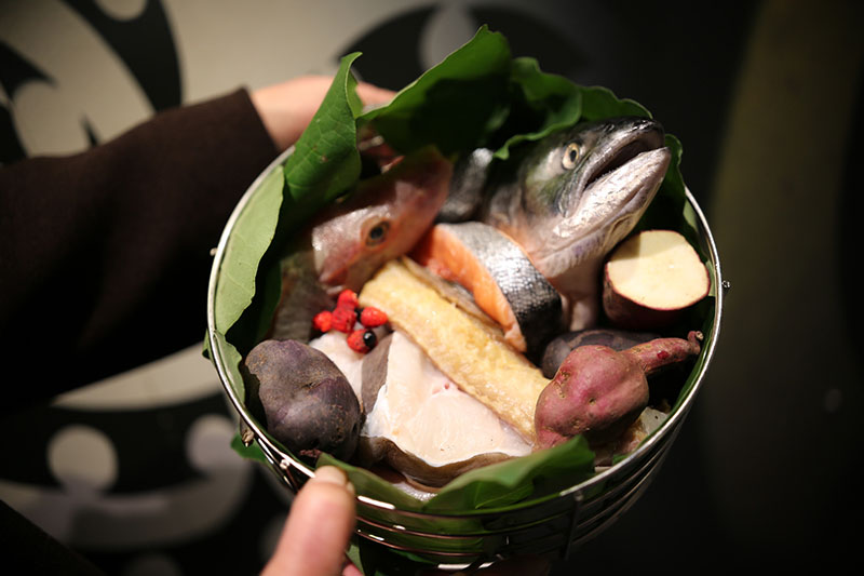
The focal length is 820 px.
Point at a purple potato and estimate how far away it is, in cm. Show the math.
Pixel: (304, 399)
Edges: (256, 346), (352, 454)
Span in pixels = √((352 - 256)² + (454 - 346)²) = 144 px
Actual span ≈ 7.2 cm
Depth = focal length · actual span / span in pixels = 820 · 7.2 / 144 = 41.0 cm
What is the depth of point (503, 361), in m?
0.451
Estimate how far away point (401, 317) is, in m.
0.461
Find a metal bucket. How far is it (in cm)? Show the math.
Pixel: (510, 521)
Edges: (246, 439), (648, 482)
Span in pixels = √((648 - 246)² + (482 - 439)²) = 404 px
Actual span ≈ 19.5 cm
Depth = focal length · actual span / span in pixels = 820 · 19.5 / 404 = 39.6 cm
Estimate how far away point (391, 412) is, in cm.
43.0
